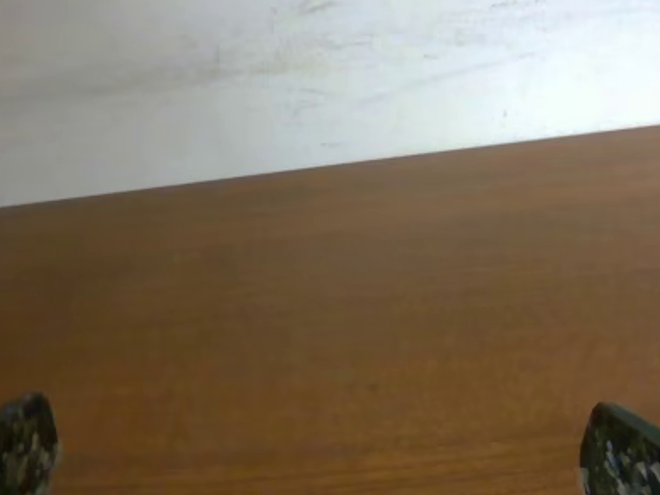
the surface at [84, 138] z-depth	627 millimetres
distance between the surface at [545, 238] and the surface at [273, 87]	320 millimetres
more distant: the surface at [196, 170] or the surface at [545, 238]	the surface at [196, 170]
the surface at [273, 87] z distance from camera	585 millimetres
